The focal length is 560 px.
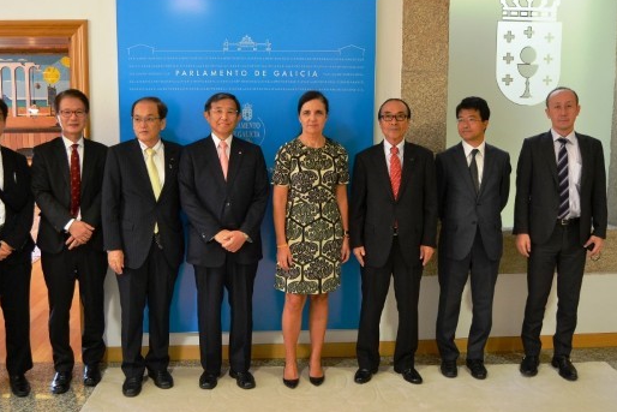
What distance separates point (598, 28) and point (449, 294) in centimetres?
230

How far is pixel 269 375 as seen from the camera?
135 inches

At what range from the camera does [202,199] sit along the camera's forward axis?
3148mm

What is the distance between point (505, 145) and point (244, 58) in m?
2.06

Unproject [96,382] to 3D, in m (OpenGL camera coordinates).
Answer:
(-1.25, -1.04, -3.29)

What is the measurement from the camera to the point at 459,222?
335 centimetres

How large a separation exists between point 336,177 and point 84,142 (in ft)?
4.77

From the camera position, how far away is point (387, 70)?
144 inches

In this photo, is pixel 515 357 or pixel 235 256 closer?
pixel 235 256

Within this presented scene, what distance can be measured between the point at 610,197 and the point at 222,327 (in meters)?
2.88

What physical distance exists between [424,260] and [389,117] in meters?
0.86

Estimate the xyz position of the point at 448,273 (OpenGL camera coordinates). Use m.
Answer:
(0.85, -0.41, -3.46)

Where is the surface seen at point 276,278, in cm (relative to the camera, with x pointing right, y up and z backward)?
(-18, -41, -324)

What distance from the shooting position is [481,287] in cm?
343

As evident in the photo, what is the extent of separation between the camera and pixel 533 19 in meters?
4.13

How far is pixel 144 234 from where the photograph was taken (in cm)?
308

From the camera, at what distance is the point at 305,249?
3119 millimetres

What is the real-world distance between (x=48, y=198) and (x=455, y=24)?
9.66 feet

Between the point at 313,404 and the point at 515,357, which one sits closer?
the point at 313,404

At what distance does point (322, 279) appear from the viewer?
124 inches

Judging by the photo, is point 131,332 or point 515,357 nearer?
point 131,332
